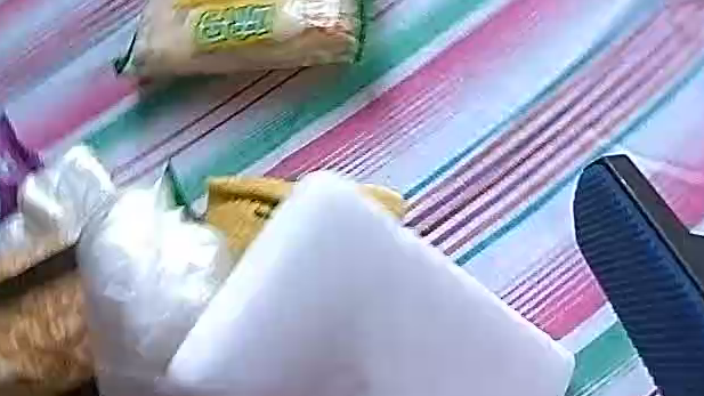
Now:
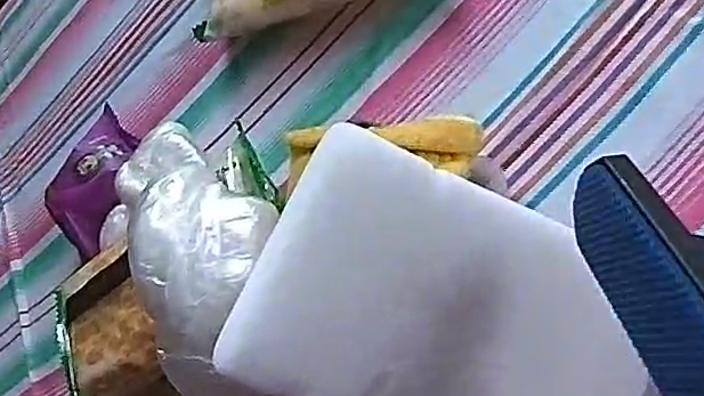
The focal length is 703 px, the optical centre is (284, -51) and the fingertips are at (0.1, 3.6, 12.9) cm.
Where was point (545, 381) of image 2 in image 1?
out of view
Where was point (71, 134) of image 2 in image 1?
out of view
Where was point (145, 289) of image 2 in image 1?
[97, 302]
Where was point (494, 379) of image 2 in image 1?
out of view
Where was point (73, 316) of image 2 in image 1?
out of view
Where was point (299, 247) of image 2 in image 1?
[277, 281]
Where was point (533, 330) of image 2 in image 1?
[466, 379]
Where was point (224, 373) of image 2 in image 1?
[177, 391]
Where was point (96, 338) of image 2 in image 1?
out of view
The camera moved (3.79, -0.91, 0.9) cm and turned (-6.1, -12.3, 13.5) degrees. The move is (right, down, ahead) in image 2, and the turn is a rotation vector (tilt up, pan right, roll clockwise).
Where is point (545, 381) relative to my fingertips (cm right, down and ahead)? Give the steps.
Match in image 1: out of view, so can't triangulate
Depth by eye ≈ 11.8 cm
Right of the camera ≈ 5.4 cm
Down from the camera ≈ 8.9 cm
Offset = (right, down, depth) - fingertips = (5.4, 8.9, 11.8) - (0.1, 3.6, 12.9) = (5.3, 5.3, -1.1) cm
Between the fingers? no
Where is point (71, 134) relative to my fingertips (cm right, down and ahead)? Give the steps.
Match in image 1: out of view, so can't triangulate
Depth by eye ≈ 34.0 cm
Right of the camera ≈ -10.9 cm
Down from the camera ≈ 9.5 cm
Offset = (right, down, depth) - fingertips = (-10.9, 9.5, 34.0) - (0.1, 3.6, 12.9) = (-11.0, 5.9, 21.1) cm
Between the fingers? no
